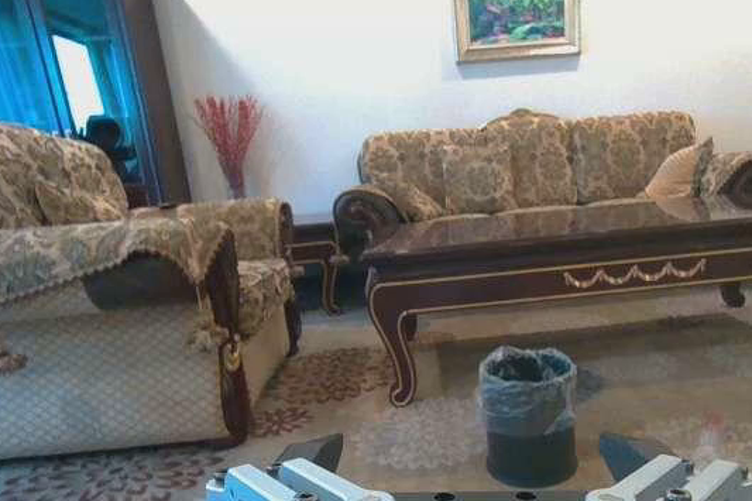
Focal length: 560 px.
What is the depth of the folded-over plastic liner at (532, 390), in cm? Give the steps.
Actual size ≈ 21.1 cm
Edges: (480, 389), (573, 392)
Size in the image = √((573 - 480)² + (392 - 389)²) = 93 px
Depth = focal length · actual size / size in the image = 560 · 21.1 / 93 = 127.1 cm
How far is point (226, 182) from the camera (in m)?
3.562
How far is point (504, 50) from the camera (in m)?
3.478
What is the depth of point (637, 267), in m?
1.742
